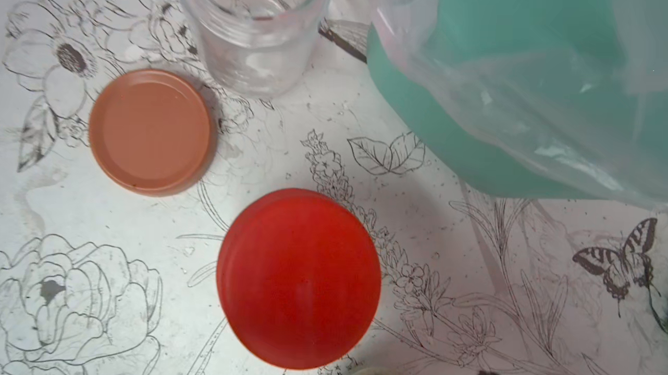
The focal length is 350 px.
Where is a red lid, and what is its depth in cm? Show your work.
Pixel: (297, 272)
Edges: (227, 231), (367, 328)
Apparent size = √((367 - 227)² + (328 - 231)²) = 170 px
True size ≈ 6.7 cm
Distance from the camera = focal length · true size / apparent size = 350 · 6.7 / 170 = 13.8 cm
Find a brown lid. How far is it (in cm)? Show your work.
Pixel: (151, 120)
Edges: (127, 73), (174, 192)
Apparent size = √((174 - 127)² + (192 - 73)²) = 128 px
True size ≈ 8.2 cm
Distance from the camera = focal length · true size / apparent size = 350 · 8.2 / 128 = 22.4 cm
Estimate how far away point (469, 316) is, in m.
0.287
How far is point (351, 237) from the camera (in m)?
0.141
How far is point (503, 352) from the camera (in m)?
0.290
